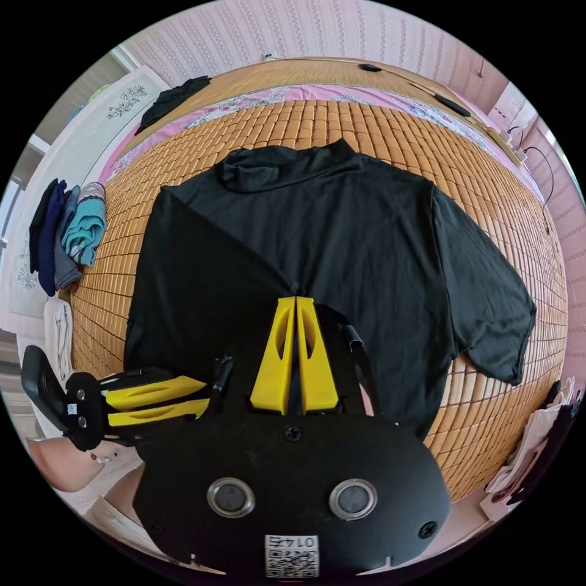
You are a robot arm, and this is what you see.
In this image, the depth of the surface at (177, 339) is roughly 18.0 centimetres.
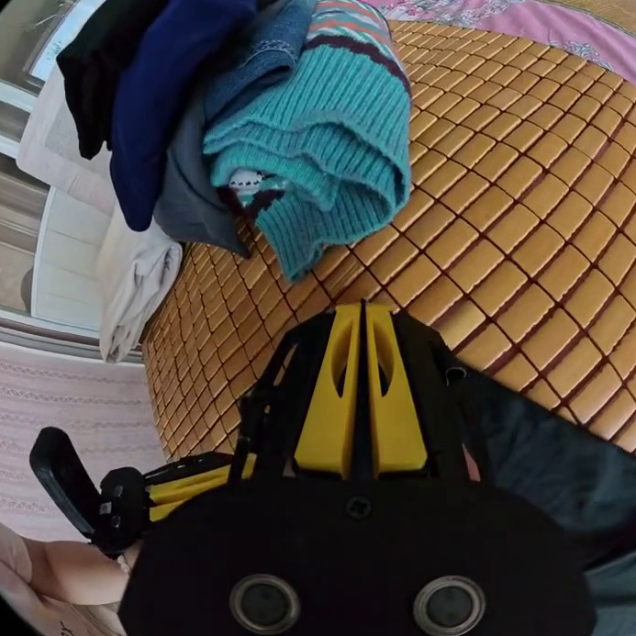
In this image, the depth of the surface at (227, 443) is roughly 28.0 centimetres.
